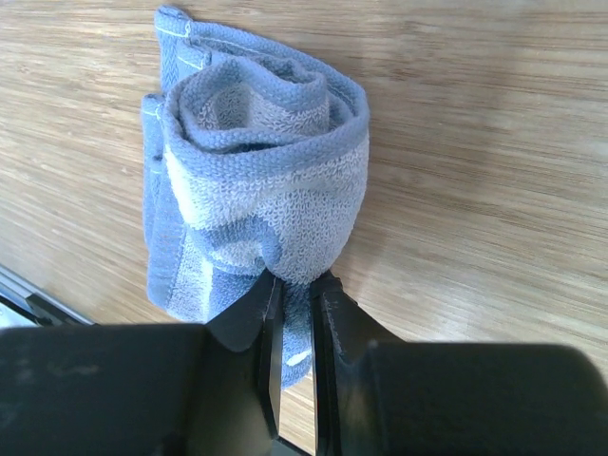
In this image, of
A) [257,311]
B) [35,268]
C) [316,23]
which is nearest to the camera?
[257,311]

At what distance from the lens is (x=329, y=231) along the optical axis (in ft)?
0.370

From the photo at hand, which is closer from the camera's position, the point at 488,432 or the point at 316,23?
the point at 488,432

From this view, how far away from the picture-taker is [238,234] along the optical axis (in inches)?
4.44

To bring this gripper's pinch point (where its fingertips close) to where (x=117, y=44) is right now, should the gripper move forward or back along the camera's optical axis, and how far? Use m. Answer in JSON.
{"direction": "forward", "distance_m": 0.020}

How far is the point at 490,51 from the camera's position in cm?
9.8

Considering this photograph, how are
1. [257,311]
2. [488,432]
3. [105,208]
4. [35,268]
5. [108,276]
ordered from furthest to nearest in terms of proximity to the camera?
[35,268], [108,276], [105,208], [257,311], [488,432]

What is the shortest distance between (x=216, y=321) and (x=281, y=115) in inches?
2.23

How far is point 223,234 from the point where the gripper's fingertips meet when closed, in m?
0.046

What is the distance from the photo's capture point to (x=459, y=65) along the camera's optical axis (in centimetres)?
10.3

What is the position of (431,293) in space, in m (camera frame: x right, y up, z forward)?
(0.050, -0.026, 0.146)

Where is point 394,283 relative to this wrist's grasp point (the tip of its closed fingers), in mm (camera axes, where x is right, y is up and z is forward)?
(40, -5, 4)

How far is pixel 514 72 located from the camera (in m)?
0.097

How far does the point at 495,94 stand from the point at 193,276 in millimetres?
148

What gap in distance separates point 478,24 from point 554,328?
102mm

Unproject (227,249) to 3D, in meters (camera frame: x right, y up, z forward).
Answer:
(-0.025, -0.007, 0.118)

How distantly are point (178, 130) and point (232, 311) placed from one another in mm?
51

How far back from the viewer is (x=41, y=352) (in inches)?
1.31

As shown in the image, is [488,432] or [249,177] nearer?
[488,432]

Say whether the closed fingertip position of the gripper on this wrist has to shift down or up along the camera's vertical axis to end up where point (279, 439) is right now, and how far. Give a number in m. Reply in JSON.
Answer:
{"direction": "down", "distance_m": 0.149}

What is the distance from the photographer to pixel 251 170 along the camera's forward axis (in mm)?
96

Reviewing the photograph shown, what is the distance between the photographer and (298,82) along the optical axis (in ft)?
0.357

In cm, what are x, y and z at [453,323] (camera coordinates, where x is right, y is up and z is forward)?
(5.9, -3.8, 14.8)

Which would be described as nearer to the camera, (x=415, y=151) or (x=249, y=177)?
(x=249, y=177)

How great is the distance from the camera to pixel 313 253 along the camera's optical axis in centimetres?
11.5

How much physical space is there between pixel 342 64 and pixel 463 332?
11.2cm
